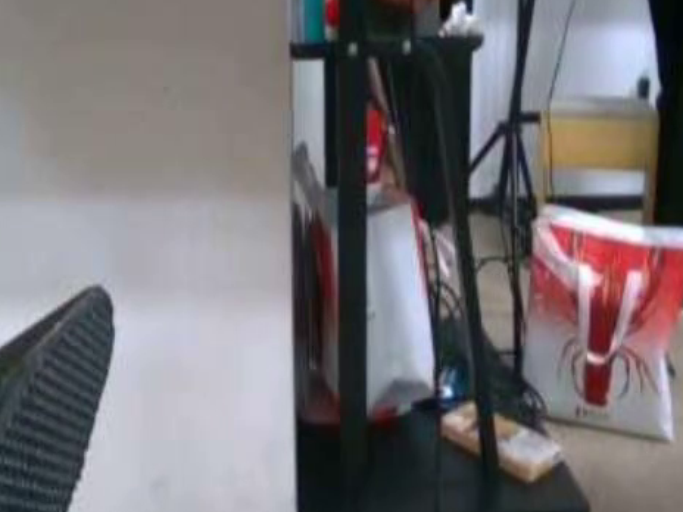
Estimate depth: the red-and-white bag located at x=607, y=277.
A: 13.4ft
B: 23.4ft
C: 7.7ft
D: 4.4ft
D
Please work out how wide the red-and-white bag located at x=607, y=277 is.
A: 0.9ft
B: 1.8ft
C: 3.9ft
A
